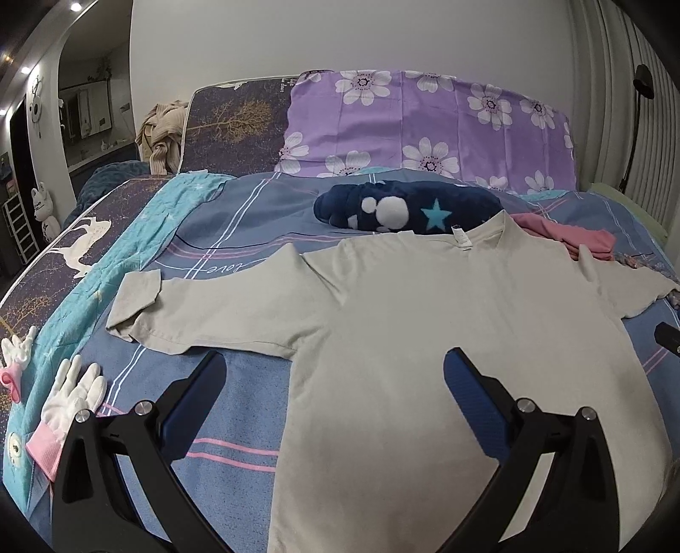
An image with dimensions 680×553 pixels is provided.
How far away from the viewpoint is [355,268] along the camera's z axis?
1.078 ft

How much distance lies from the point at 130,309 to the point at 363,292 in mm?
323

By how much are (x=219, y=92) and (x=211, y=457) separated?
132.9 centimetres

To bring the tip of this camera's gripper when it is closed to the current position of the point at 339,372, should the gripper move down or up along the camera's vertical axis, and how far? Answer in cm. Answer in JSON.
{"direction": "down", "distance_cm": 4.4}

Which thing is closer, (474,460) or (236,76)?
(474,460)

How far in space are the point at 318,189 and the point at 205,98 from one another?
0.836 metres

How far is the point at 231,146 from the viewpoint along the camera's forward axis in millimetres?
946

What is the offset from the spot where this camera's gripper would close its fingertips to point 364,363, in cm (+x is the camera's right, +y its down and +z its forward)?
(2.3, 3.8, 8.3)

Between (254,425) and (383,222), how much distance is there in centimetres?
38.1

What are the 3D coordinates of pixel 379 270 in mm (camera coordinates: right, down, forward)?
(52, -9, 326)

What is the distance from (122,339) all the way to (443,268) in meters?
0.439

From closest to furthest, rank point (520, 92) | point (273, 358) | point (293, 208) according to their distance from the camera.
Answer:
point (273, 358) → point (293, 208) → point (520, 92)

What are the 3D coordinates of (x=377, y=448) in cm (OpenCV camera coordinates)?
(2.8, 12.0, 15.4)

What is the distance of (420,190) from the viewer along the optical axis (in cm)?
42.6

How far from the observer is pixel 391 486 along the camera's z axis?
0.130 m

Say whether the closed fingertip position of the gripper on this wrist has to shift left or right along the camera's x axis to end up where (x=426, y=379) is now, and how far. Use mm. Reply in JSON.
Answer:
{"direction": "right", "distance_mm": 74}

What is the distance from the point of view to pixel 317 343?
9.16 inches

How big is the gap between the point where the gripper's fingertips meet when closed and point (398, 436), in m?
0.095

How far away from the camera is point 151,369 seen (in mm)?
227

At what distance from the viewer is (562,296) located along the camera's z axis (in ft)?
0.864

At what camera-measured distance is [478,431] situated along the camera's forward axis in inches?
2.79

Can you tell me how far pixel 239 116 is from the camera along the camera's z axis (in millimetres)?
930

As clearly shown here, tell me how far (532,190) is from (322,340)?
116.1 centimetres

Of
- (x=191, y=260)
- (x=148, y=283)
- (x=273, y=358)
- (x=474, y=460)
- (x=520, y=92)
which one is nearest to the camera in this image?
(x=474, y=460)

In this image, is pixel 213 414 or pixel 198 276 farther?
pixel 198 276

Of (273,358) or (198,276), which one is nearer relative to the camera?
(273,358)

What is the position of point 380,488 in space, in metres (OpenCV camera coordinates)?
(0.028, 0.140, 0.130)
